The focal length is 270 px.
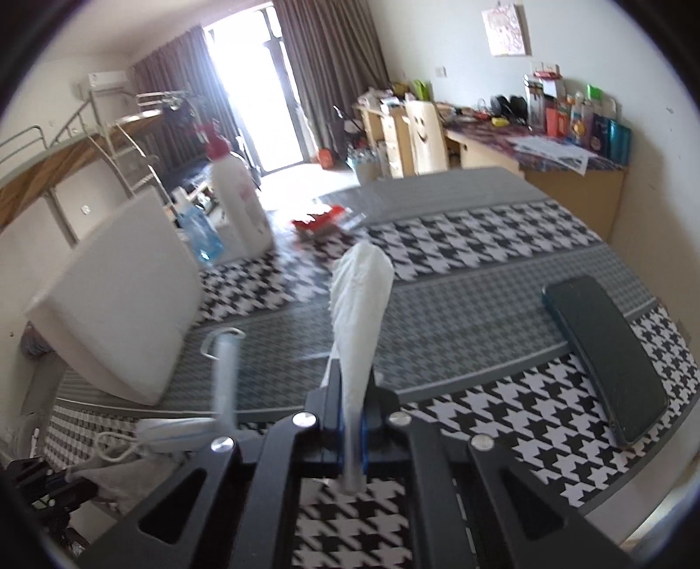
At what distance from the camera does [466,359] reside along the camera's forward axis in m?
0.186

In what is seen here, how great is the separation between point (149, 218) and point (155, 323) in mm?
110

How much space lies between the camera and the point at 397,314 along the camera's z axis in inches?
9.16

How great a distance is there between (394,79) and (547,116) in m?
2.689

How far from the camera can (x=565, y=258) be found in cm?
23.2

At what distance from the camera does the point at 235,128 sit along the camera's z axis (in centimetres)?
282.0

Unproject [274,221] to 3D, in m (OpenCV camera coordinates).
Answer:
(-0.130, -0.131, 0.433)

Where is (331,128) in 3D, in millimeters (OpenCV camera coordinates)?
(-225, -1993, 2695)

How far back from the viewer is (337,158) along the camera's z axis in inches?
121.73

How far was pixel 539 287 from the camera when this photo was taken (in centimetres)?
21.5

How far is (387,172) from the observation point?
230.8cm

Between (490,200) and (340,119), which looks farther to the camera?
(340,119)

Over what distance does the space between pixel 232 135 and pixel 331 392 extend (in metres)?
3.878

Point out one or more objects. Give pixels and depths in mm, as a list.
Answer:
- white crumpled tissue pack (361, 298): 115 mm

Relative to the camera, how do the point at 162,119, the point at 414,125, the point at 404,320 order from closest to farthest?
the point at 404,320
the point at 414,125
the point at 162,119

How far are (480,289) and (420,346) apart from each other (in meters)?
0.085

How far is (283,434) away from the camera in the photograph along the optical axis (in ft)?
0.233

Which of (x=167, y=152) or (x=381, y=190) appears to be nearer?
(x=381, y=190)
